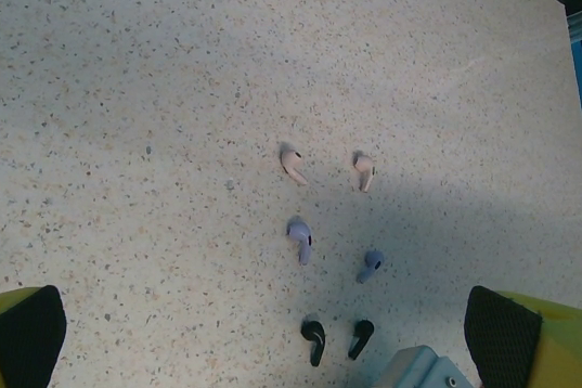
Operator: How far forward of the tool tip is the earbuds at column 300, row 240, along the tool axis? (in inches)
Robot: The along-axis distance from the fingertips to the earbuds at column 300, row 240 works out to 7.6 in.
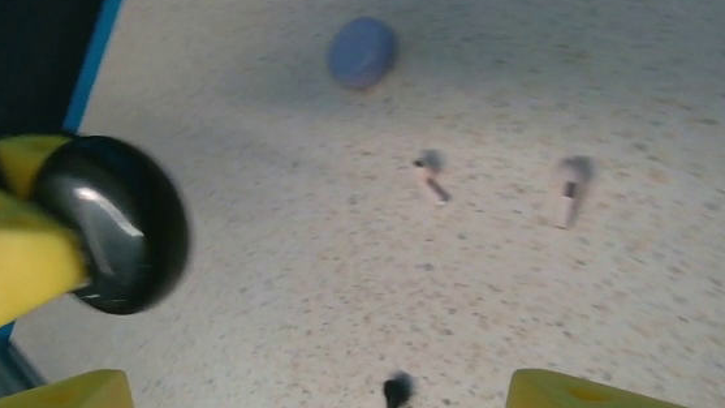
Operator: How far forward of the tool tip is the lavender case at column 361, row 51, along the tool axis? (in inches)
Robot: The along-axis distance from the fingertips to the lavender case at column 361, row 51 works out to 11.3 in.
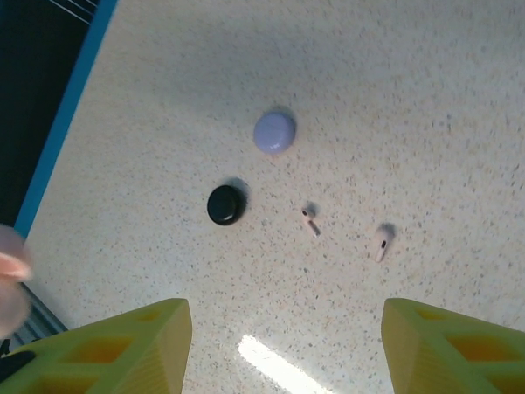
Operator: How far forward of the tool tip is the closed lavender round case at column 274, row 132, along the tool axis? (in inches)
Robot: The along-axis distance from the fingertips to the closed lavender round case at column 274, row 132 works out to 12.0 in.
